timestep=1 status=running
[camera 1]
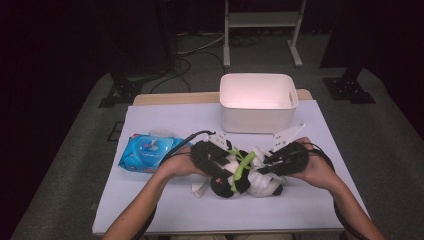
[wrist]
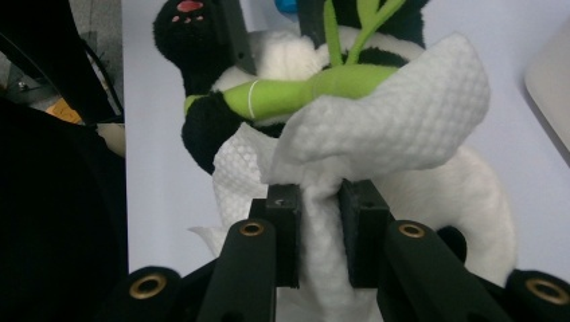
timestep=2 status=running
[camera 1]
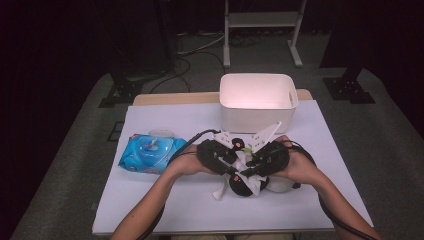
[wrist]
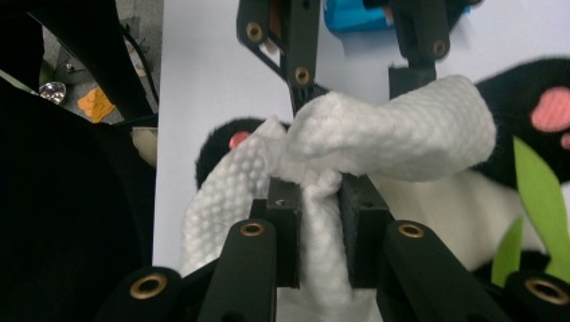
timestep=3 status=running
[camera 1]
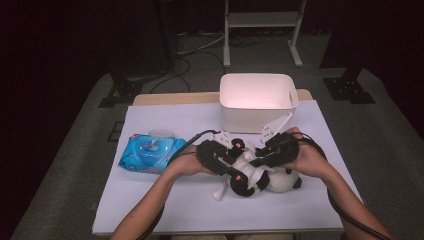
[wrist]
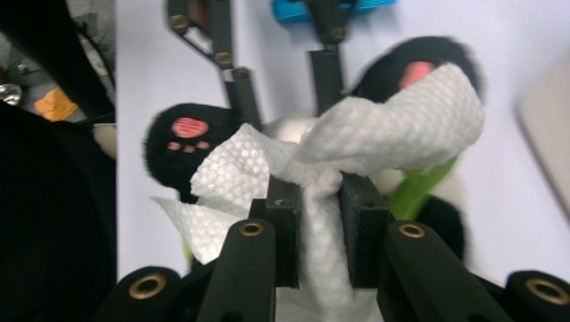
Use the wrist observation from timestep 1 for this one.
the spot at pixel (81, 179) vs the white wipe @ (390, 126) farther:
The spot at pixel (81, 179)
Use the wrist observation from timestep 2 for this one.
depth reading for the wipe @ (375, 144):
78 mm
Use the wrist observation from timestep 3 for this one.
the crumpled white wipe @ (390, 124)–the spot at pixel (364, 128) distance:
7 mm
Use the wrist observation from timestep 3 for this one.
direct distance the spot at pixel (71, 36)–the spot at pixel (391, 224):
517 mm
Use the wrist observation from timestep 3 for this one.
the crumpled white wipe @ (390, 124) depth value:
76 mm
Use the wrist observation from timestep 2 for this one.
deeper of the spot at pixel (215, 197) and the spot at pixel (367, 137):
The spot at pixel (215, 197)
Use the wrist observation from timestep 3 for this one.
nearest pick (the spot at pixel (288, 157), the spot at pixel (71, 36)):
The spot at pixel (288, 157)
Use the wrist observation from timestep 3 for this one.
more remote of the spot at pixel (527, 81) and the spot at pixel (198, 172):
The spot at pixel (527, 81)
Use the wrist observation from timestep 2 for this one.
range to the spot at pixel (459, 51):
258 mm
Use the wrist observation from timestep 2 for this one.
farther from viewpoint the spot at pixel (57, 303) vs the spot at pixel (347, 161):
The spot at pixel (57, 303)
